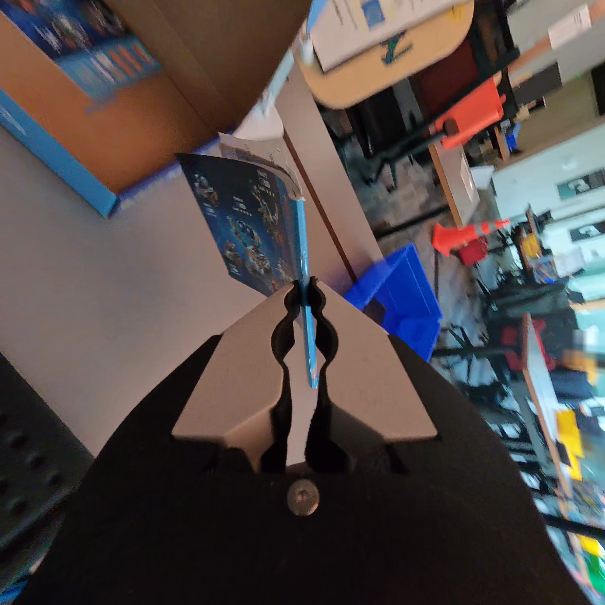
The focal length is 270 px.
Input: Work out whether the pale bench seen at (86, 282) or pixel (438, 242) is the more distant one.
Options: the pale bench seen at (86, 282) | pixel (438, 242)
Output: pixel (438, 242)
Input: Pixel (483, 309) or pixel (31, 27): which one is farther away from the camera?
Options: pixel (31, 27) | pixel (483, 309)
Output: pixel (483, 309)
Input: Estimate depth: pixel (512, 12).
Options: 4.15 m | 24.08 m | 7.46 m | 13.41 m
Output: 4.15 m
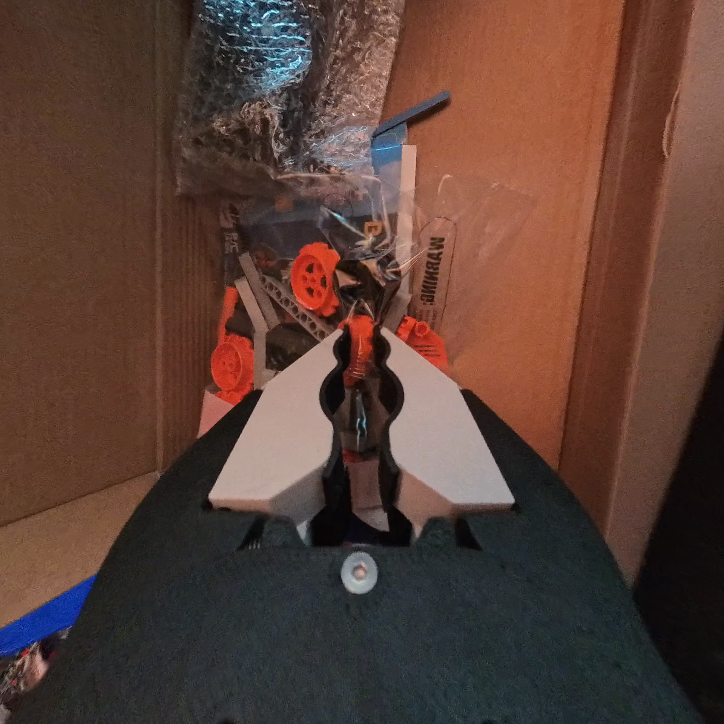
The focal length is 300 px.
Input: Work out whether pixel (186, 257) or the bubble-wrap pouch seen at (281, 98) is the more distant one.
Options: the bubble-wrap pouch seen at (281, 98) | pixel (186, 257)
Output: pixel (186, 257)
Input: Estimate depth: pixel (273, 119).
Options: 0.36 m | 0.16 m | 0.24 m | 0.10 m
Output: 0.16 m
